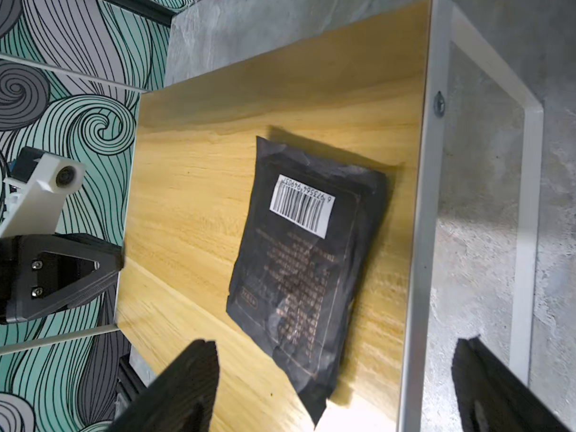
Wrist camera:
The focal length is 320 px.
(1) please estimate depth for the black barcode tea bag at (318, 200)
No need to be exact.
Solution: 0.13 metres
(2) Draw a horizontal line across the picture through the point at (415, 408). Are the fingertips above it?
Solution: yes
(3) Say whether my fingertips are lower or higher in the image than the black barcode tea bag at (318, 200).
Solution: lower
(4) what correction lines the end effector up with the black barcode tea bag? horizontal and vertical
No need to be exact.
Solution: left: 0.00 metres, up: 0.02 metres
